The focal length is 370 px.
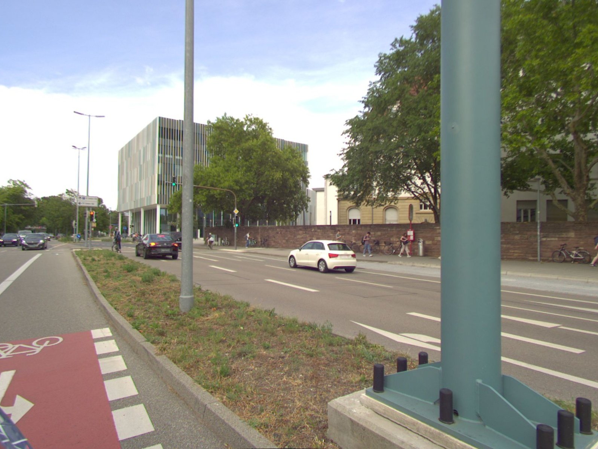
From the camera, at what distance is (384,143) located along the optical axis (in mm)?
22454

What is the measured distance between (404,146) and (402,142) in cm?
79

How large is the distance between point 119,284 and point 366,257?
974 cm

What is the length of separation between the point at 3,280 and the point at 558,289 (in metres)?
17.9

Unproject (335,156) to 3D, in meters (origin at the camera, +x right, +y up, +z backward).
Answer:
(2.94, 5.32, -30.06)

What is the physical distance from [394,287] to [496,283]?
16.5ft

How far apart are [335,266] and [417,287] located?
4134 millimetres

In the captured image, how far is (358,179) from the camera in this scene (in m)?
26.6

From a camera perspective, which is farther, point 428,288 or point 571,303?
point 428,288

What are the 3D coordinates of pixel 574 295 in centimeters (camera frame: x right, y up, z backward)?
(846, -211, -1184)

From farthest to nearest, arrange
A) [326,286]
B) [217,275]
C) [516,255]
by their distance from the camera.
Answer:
[516,255], [217,275], [326,286]

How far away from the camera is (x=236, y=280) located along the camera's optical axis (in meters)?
12.5

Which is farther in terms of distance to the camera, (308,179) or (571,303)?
(308,179)

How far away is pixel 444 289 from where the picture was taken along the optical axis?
11974 mm

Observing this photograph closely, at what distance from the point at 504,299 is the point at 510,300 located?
0.15 metres

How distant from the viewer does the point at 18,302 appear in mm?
7594

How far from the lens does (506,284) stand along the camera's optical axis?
14.3 metres

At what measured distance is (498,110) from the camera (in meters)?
2.07

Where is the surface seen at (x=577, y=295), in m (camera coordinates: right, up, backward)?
(8.49, -2.09, -11.72)

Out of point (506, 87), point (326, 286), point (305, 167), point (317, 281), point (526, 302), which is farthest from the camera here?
point (305, 167)

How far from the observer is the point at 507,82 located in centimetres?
212

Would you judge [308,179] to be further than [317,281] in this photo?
Yes

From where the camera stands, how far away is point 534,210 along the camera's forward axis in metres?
31.8
